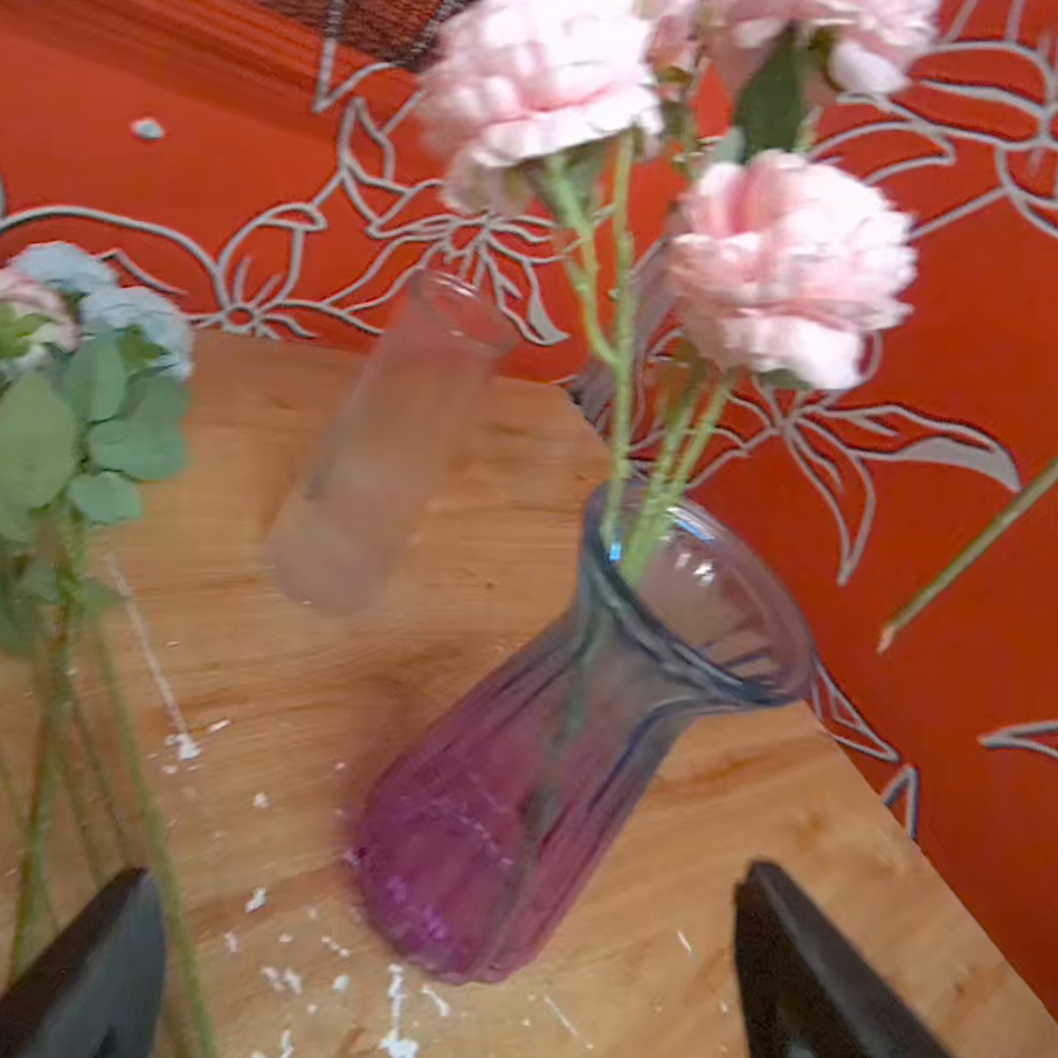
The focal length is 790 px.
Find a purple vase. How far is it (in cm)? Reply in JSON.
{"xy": [498, 811], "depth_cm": 32.7}
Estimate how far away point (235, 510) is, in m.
0.535
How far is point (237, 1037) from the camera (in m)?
0.314
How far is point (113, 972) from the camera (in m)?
0.082
